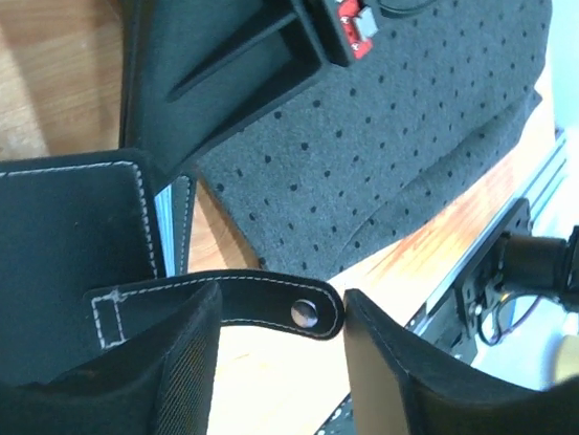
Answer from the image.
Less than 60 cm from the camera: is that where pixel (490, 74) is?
Yes

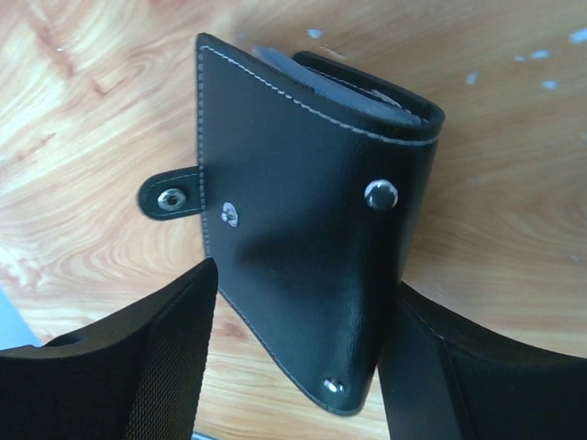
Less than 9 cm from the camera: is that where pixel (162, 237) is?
No

